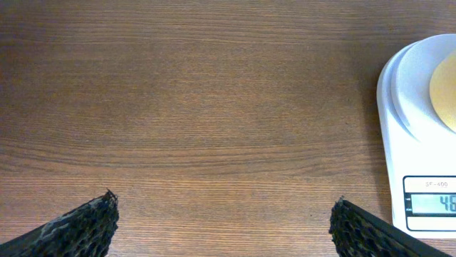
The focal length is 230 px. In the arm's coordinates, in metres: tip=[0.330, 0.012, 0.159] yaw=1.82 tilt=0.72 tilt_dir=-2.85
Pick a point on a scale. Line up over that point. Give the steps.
Scale: pixel (418, 136)
Going straight down, the gripper lands at: (232, 199)
Error right in the picture ≈ 0.195 m
Error up in the picture ≈ 0.065 m
Picture right, in the arm's axes = (cos(yaw), sin(yaw)) = (cos(1.82), sin(1.82)) = (-0.247, 0.969)
Picture up, in the arm's axes = (-sin(yaw), cos(yaw)) = (-0.969, -0.247)
Move = error right × picture right + error up × picture up = 0.195 × (-0.247, 0.969) + 0.065 × (-0.969, -0.247) = (-0.111, 0.173) m
New position = tip + move = (0.330, 0.012) + (-0.111, 0.173) = (0.219, 0.185) m
Distance to move = √((-0.111)² + 0.173²) = 0.206 m
Lined up before moving (within 0.02 m)? 0.206 ≥ 0.02, so no
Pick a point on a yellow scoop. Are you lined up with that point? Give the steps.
Yellow scoop: pixel (442, 86)
Going straight down, the gripper lands at: (232, 199)
Error right in the picture ≈ 0.197 m
Error up in the picture ≈ 0.104 m
Picture right, in the arm's axes = (cos(yaw), sin(yaw)) = (cos(1.82), sin(1.82)) = (-0.247, 0.969)
Picture up, in the arm's axes = (-sin(yaw), cos(yaw)) = (-0.969, -0.247)
Move = error right × picture right + error up × picture up = 0.197 × (-0.247, 0.969) + 0.104 × (-0.969, -0.247) = (-0.149, 0.165) m
New position = tip + move = (0.330, 0.012) + (-0.149, 0.165) = (0.181, 0.177) m
Distance to move = √((-0.149)² + 0.165²) = 0.222 m
Lined up (within 0.02 m)? 0.222 ≥ 0.02, so no
